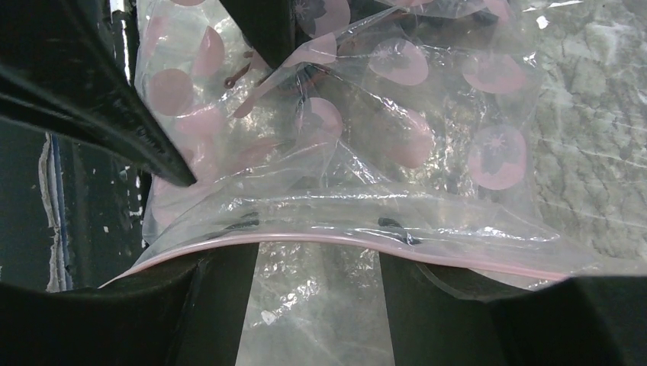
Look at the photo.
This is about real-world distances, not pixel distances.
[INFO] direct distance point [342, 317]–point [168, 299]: 15.9 centimetres
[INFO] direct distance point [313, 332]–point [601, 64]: 23.3 centimetres
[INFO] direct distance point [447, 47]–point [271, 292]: 18.6 centimetres
